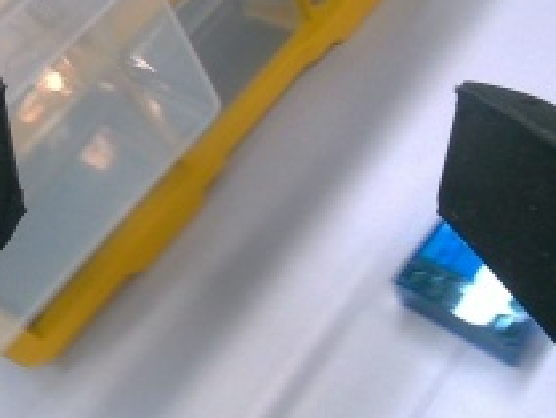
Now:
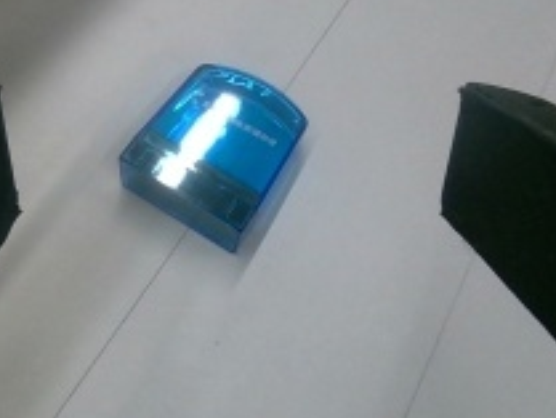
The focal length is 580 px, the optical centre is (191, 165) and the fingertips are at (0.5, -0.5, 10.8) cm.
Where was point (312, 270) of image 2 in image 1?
out of view
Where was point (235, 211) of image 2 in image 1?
[510, 328]
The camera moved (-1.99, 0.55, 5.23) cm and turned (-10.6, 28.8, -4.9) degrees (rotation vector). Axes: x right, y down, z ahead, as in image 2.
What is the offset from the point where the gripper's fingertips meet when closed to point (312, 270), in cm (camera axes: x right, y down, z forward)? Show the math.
In image 1: out of view, so can't triangulate
Depth by eye ≈ 20.4 cm
Right of the camera = (x - centre x) × depth / focal length = (312 - 191) × 20.4 / 580 = 4.3 cm
Down from the camera = (y - centre y) × depth / focal length = (270 - 165) × 20.4 / 580 = 3.7 cm
Offset = (right, down, depth) - fingertips = (4.3, 3.7, 20.4) - (0.5, -0.5, 10.8) = (3.8, 4.2, 9.6) cm
Between the fingers? no
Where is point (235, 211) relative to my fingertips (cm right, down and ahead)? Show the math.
In image 1: (510, 328)
Lens distortion: small
With the camera's turn undone = (510, 328) rotated by (10.6, -28.8, 4.9) degrees = (178, 214)
Parallax in x = 178 - 235 = -57 px
Pixels from centre = 178 - 191 = -13 px
Depth = (focal length × move right - pixels from centre × move ahead) / parallax = (580 × (-1.99) - (-13) × 5.23) / (-57) = (-1154.2 - (-67.99)) / (-57) = -1086.21 / (-57) = 19.1 cm
Right of the camera = (x - centre x) × depth / focal length = (235 - 191) × 19.1 / 580 = 1.4 cm
Down from the camera = (y - centre y) × depth / focal length = (211 - 165) × 19.1 / 580 = 1.5 cm
Offset = (right, down, depth) - fingertips = (1.4, 1.5, 19.1) - (0.5, -0.5, 10.8) = (0.9, 2.0, 8.3) cm
Between the fingers? no
